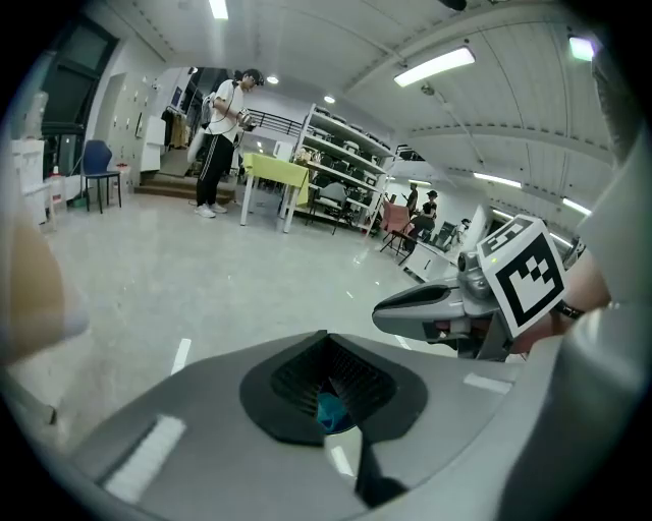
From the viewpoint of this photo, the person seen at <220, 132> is 1.15 m away.
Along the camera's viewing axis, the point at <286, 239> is 1.64 m out.
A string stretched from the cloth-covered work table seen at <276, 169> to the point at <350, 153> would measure 1.84 m.
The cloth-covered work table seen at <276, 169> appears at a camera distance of 1.43 m.
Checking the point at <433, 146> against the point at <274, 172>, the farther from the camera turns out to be the point at <433, 146>.
